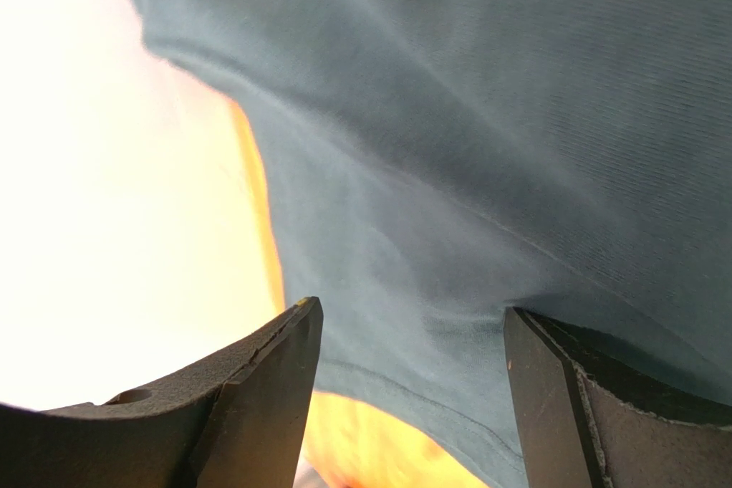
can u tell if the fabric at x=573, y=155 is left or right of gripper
right
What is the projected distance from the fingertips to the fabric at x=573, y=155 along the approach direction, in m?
0.005
